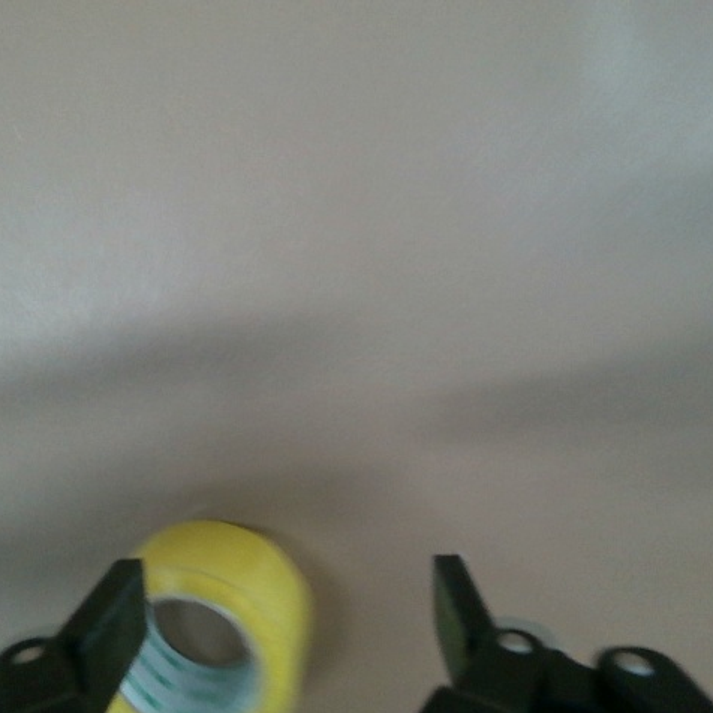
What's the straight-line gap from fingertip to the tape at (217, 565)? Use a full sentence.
The distance separating the tape at (217, 565) from the fingertips is 0.137 m.

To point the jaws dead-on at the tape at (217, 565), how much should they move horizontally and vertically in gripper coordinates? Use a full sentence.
The sideways and vertical offset from the gripper's axis to the tape at (217, 565) is 0.044 m to the left and 0.055 m down.

